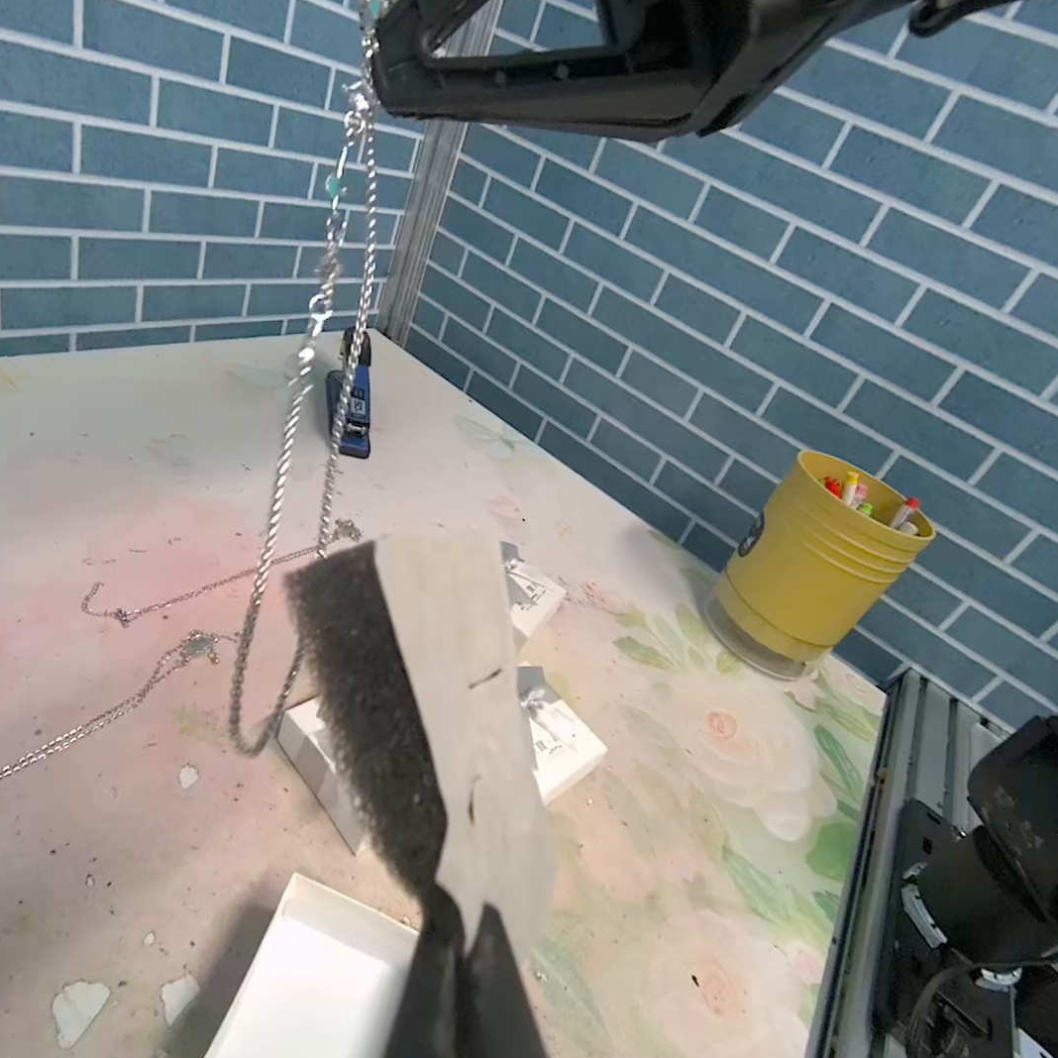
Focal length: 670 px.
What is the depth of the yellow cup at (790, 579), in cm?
55.6
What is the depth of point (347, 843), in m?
0.330
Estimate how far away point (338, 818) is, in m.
0.333
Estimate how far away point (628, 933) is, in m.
0.350
